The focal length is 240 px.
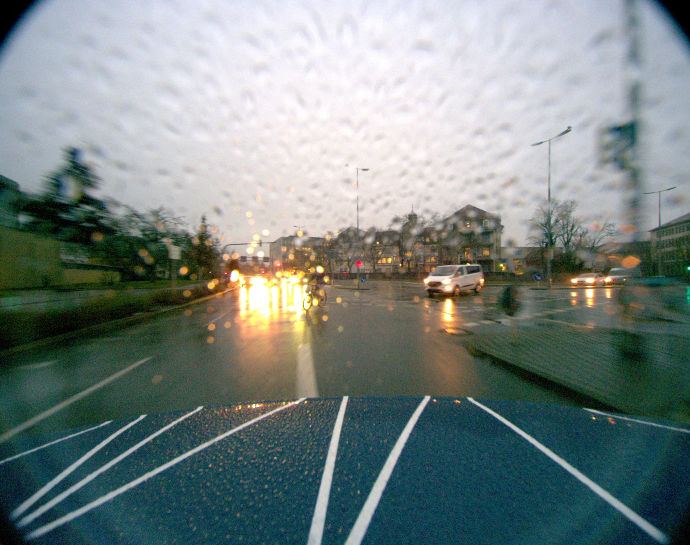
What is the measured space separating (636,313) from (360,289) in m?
19.9

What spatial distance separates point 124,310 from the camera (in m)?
9.32

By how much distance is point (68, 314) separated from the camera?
6.98 m

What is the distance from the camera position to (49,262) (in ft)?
90.2

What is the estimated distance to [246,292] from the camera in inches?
1402

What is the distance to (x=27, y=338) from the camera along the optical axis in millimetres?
5595

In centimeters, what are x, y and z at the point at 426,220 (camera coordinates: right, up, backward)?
(2074, 1430, -6299)

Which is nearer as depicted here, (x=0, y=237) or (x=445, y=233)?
(x=0, y=237)

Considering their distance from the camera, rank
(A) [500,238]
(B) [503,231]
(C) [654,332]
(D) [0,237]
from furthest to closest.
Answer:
(B) [503,231], (A) [500,238], (D) [0,237], (C) [654,332]

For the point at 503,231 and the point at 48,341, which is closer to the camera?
the point at 48,341

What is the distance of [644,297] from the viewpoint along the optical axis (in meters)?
3.65

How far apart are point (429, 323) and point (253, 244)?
25928 millimetres

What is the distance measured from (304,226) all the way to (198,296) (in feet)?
128

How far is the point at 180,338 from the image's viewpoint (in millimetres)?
6676

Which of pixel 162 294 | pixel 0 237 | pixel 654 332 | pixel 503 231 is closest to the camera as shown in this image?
pixel 654 332

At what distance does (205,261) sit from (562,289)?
92.7 ft

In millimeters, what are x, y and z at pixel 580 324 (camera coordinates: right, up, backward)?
(7243, -1509, -7479)

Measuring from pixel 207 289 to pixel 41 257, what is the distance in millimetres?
22788

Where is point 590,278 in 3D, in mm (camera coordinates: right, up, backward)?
(27845, -370, -27690)

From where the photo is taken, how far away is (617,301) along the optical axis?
4.02m

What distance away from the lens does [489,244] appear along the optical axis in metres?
69.6

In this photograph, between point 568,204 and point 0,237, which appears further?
point 568,204

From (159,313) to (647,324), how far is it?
49.2ft
